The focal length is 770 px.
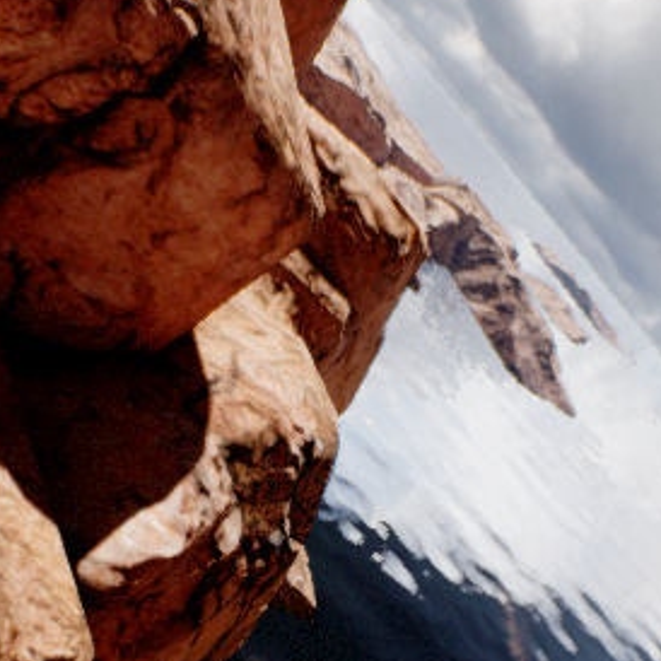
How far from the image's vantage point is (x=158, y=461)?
2287 cm

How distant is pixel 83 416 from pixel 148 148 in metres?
7.76

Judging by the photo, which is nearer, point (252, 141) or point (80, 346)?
point (252, 141)

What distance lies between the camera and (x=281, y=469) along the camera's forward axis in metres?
26.6

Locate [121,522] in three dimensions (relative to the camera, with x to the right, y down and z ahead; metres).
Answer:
(-5.81, 5.31, 20.50)

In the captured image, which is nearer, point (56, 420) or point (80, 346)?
point (56, 420)

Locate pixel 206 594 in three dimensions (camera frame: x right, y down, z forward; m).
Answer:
(-4.11, 8.67, 24.01)

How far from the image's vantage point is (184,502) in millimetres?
22238

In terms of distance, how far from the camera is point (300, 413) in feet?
94.7

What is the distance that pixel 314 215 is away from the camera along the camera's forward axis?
26206 millimetres

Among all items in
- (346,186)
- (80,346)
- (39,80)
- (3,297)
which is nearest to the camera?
(39,80)

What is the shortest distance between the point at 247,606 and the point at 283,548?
10.6 ft

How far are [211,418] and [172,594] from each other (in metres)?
6.03

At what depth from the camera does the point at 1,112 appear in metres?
17.4

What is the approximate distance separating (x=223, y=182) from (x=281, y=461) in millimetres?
9509

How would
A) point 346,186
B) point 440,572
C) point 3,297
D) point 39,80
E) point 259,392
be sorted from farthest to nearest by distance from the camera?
point 440,572 > point 346,186 > point 259,392 > point 3,297 > point 39,80

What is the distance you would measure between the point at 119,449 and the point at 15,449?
16.8 feet

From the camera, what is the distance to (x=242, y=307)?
32.4 meters

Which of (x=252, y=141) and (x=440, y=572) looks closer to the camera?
(x=252, y=141)

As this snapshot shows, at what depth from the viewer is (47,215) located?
20.7 meters

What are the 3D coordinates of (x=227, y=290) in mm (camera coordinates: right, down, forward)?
(-3349, -1080, 25480)

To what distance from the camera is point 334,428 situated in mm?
31015

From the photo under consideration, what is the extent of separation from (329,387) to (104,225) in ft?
95.6
